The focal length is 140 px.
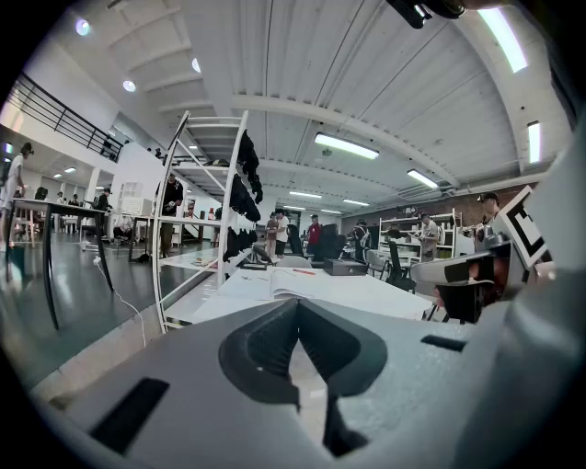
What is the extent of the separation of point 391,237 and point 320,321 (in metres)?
2.086

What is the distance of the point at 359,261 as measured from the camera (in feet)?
2.789

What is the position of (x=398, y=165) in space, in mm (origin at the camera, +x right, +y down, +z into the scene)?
(2580, -1672, 2677)

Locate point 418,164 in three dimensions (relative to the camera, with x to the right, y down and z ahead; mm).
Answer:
(2908, -1634, 2338)

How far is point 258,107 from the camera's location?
1.491 m

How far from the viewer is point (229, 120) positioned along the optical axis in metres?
0.909

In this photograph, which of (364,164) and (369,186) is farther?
(369,186)

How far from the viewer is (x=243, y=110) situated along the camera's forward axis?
170.6 cm

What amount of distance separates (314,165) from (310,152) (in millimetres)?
662

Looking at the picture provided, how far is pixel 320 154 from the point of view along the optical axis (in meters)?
2.943

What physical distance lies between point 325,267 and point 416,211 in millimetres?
4882

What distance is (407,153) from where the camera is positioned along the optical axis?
6.374 feet

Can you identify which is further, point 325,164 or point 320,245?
point 325,164

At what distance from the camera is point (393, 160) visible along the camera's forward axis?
2532mm

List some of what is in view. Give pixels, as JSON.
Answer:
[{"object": "book", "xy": [293, 280]}]

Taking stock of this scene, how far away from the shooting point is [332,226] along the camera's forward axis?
5.138 feet

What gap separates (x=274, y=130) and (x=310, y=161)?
4.413ft

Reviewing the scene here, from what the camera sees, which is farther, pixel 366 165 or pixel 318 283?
pixel 366 165
